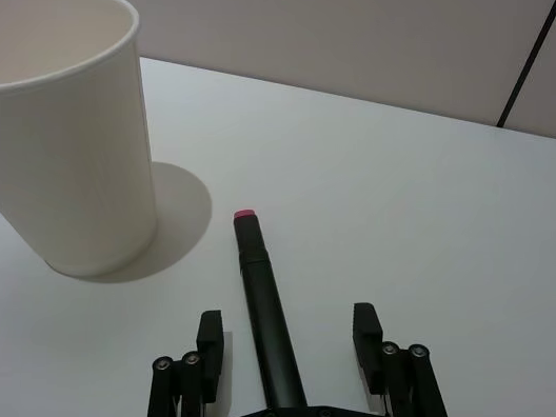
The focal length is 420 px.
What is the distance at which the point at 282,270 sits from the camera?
0.764 ft

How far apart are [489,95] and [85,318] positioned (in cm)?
29.8

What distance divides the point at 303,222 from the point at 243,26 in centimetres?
17.4

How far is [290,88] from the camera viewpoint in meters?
0.342

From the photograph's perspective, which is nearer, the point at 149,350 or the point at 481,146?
the point at 149,350

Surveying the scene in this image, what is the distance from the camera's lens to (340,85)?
1.093 feet

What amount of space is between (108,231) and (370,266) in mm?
141

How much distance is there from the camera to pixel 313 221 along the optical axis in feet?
0.838

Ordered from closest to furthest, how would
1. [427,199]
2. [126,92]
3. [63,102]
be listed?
[63,102]
[126,92]
[427,199]

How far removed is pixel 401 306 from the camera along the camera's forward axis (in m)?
0.221

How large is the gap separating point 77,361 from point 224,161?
151 mm

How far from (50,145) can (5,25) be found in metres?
0.083

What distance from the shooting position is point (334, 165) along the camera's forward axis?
0.285m

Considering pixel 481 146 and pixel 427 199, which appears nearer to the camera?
pixel 427 199

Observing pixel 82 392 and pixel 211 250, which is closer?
pixel 82 392

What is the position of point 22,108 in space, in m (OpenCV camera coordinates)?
(-0.082, -0.032, 0.131)

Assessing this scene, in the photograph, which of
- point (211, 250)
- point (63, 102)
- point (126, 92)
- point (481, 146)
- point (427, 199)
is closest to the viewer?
point (63, 102)

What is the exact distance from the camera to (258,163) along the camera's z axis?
286mm

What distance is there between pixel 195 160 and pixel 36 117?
0.155 m

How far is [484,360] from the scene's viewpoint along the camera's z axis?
203mm

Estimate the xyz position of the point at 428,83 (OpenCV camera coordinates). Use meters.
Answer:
(0.112, -0.093, 0.307)

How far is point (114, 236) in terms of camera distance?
0.661 ft

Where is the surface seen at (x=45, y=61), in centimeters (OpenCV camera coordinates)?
(-11.2, -7.1, 19.7)
